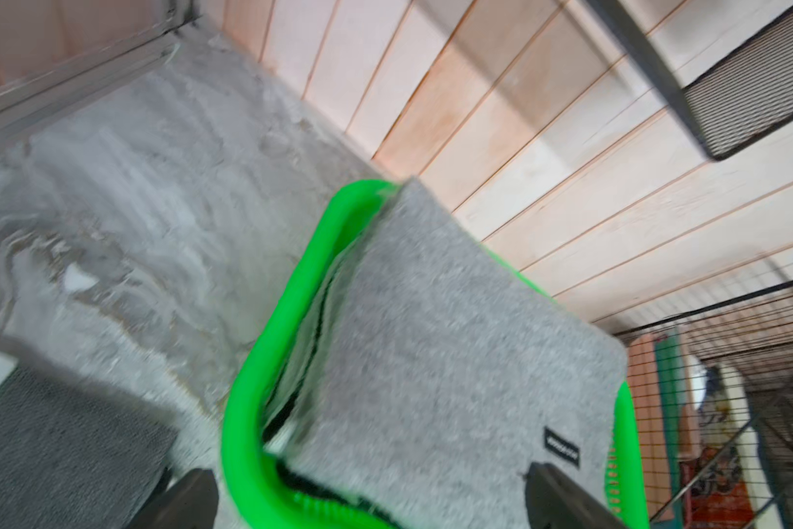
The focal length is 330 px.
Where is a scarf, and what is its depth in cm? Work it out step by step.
Location: (442, 347)
Edges: (397, 523), (524, 283)
Apparent size = sqrt((524 - 397)^2 + (523 - 283)^2) = 272 px
Physical size: about 19.5 cm
Depth = focal length * physical size / apparent size = 330 * 19.5 / 272 = 23.7 cm
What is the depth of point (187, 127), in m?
0.328
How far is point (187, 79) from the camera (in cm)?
35.1
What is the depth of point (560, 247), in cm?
45.8
